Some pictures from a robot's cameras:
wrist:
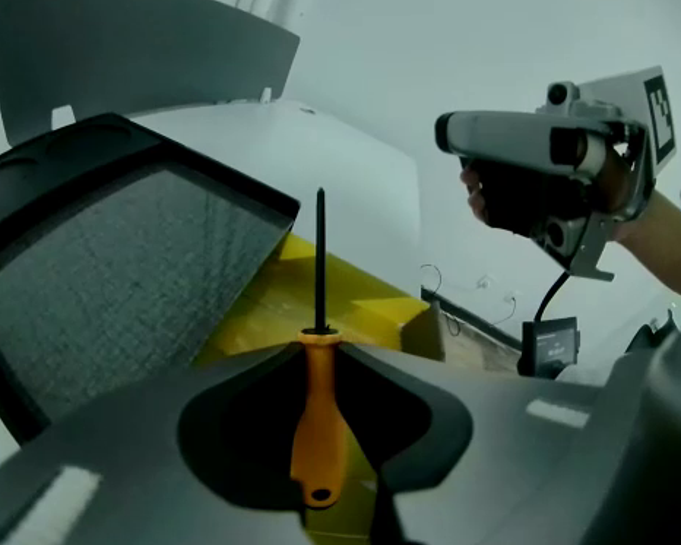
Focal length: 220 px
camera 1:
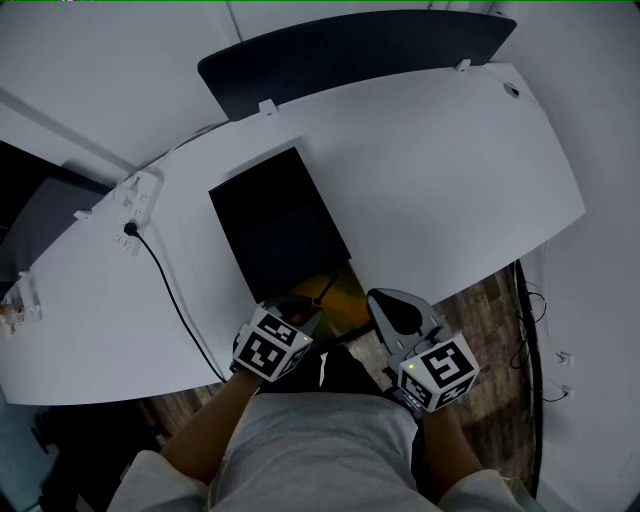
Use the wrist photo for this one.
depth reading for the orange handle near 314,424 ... 111 mm
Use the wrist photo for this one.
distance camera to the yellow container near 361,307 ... 219 mm
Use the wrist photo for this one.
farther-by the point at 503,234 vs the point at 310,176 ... 629 mm
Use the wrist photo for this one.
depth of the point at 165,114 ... 297 mm
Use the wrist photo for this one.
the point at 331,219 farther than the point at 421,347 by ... 113 mm
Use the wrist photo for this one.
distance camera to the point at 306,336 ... 110 mm
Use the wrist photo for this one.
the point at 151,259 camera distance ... 101 mm
